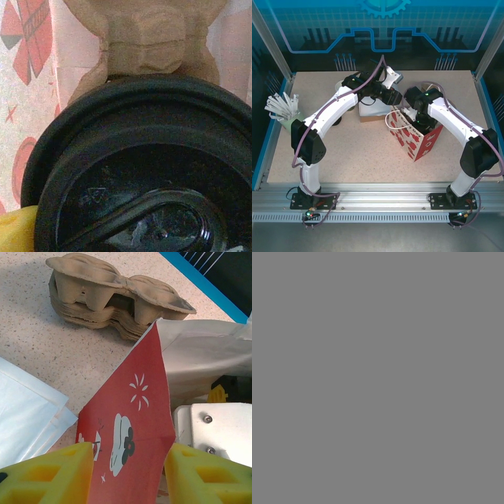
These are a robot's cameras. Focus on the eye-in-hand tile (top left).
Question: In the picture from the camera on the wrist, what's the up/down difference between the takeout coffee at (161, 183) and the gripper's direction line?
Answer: Move 20mm up.

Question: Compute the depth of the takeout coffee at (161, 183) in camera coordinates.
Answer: The camera is 79mm from the takeout coffee at (161, 183).

